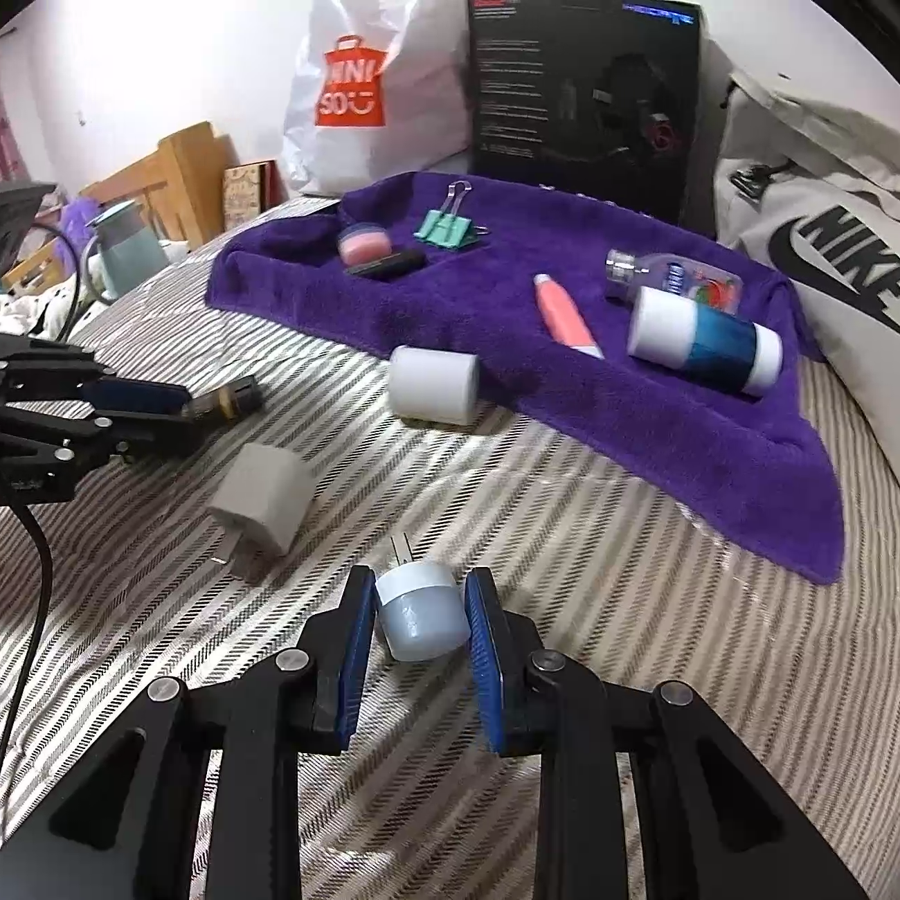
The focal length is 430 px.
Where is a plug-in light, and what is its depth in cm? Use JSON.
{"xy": [420, 608], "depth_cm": 10.1}
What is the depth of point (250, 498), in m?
0.129
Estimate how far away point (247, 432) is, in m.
0.185
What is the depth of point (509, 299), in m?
0.225
